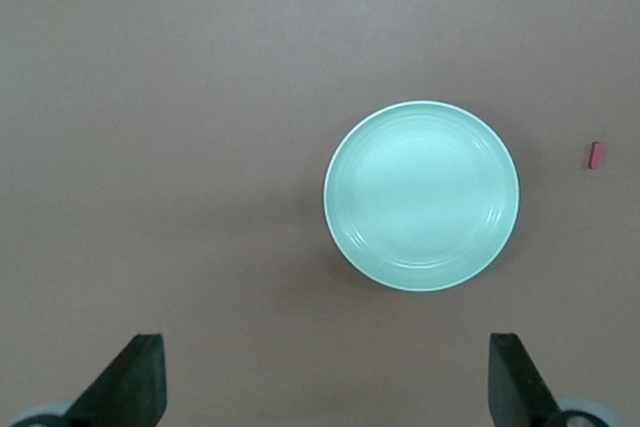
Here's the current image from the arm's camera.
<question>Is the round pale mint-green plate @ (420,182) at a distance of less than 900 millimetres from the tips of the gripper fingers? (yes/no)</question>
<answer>Yes.</answer>
